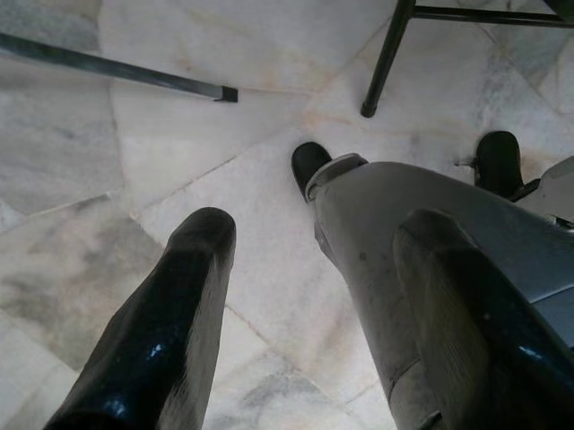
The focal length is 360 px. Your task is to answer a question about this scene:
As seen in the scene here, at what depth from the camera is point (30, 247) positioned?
579mm

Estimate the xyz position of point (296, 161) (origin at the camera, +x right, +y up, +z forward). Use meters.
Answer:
(0.012, 0.083, 0.557)

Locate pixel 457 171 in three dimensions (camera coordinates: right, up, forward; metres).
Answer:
(0.272, 0.070, 0.575)

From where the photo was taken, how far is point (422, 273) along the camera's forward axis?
8.3cm

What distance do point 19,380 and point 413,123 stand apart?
781 mm

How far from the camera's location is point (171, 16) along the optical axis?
53.7 cm

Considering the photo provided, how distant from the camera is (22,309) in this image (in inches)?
23.27

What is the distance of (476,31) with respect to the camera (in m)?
0.545

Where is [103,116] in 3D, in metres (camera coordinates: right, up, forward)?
(-0.286, 0.153, 0.552)

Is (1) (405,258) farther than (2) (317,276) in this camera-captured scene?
No

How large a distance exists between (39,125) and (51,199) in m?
0.115

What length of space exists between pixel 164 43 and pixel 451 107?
0.454 metres

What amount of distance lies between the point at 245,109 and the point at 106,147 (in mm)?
226

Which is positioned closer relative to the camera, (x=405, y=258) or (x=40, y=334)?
(x=405, y=258)

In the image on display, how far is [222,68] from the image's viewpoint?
1.804 ft

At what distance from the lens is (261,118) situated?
561 millimetres

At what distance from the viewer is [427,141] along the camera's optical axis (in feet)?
1.862

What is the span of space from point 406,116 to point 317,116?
0.141 metres

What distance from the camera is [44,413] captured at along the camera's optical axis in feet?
2.001

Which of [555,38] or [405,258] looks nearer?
[405,258]

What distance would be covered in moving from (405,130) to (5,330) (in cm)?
73.5
